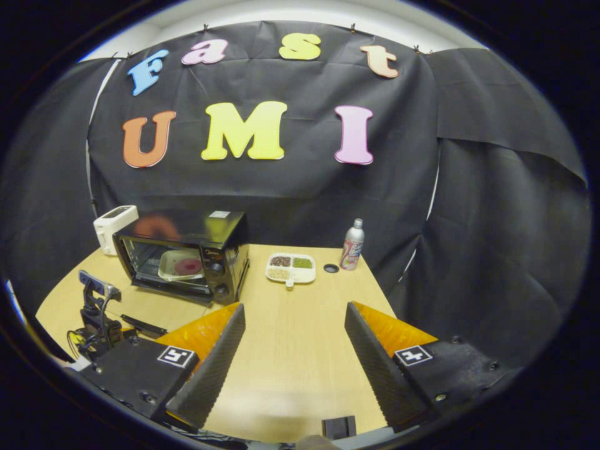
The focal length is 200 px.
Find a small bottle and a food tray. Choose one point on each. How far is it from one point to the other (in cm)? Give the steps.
Small bottle: pixel (355, 236), depth ≈ 60.2 cm
Food tray: pixel (297, 274), depth ≈ 59.6 cm
Difference in the image plane ≈ 22.4 cm
Depth difference = 60.2 - 59.6 = 0.6 cm
Straight-line distance = √(difference in the image plane² + depth difference²) = √(22.4² + 0.6²) = 22.4 cm
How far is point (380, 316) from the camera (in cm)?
11.2
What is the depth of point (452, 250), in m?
0.60
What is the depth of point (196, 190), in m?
0.77
